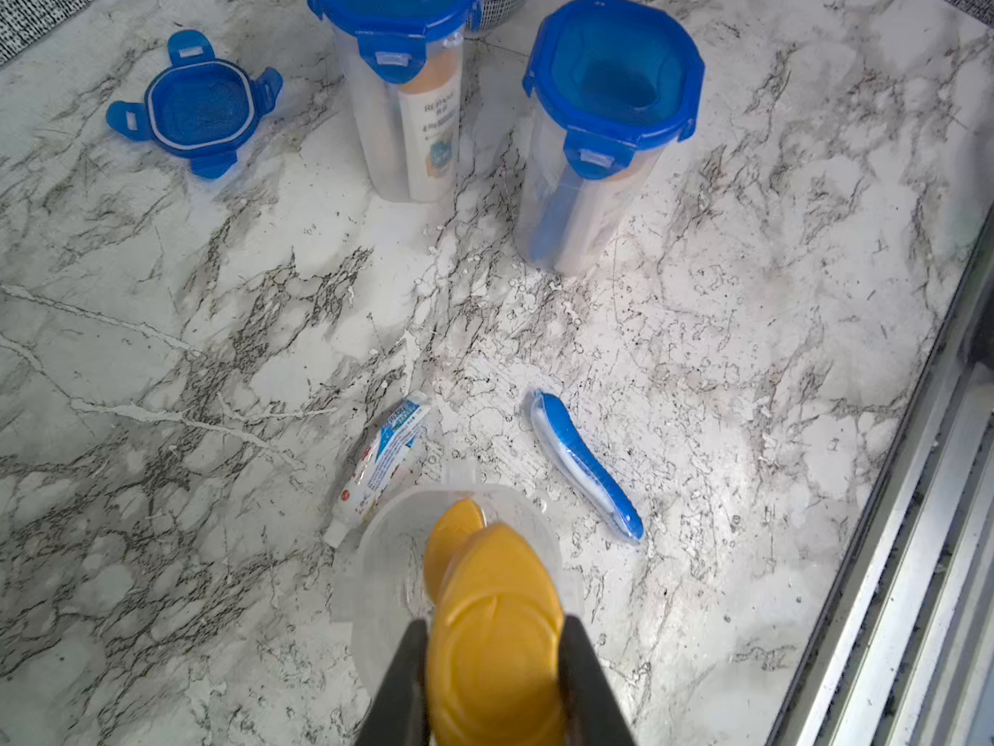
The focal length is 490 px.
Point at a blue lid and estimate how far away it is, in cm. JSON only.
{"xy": [613, 74], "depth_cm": 23.6}
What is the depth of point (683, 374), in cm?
35.0
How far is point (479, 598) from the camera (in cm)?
8.1
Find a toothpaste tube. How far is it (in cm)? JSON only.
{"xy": [375, 467], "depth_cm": 29.9}
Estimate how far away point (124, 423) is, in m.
0.305
